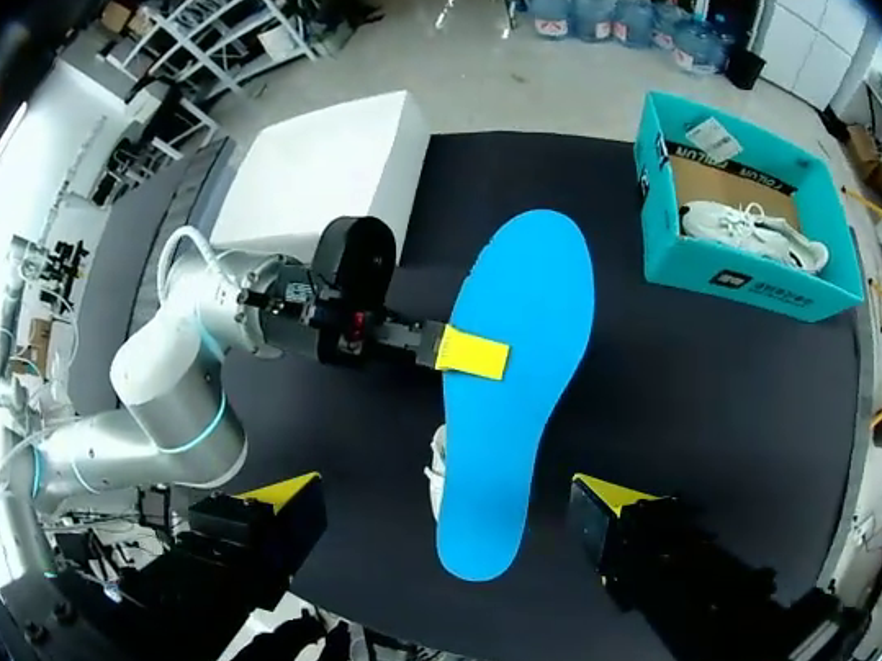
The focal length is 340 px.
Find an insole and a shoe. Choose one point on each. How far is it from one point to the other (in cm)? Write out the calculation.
Insole: at (527, 295), depth ≈ 20.9 cm
Shoe: at (715, 223), depth ≈ 38.0 cm
Offset in the image plane ≈ 39.6 cm
Depth offset = 38.0 - 20.9 = 17.1 cm
Total distance = √(offset in the image plane² + depth offset²) = √(39.6² + 17.1²) = 43.1 cm
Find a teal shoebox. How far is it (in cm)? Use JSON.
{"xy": [697, 152], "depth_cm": 42.8}
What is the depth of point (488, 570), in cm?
21.1
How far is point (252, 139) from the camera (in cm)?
202.1
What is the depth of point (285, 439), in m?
0.583
